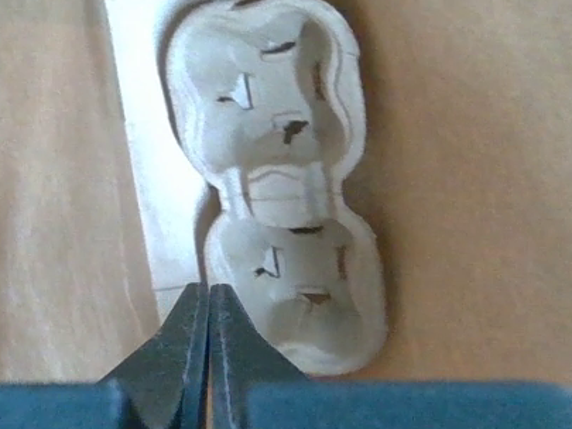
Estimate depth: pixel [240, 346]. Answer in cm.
~9.8 cm

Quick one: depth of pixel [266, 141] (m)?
~0.369 m

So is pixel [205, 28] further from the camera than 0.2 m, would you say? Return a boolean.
true

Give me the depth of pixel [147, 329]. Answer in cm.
~36.6 cm

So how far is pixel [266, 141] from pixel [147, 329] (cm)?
~13.6 cm

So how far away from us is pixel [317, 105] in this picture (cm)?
~35.1 cm

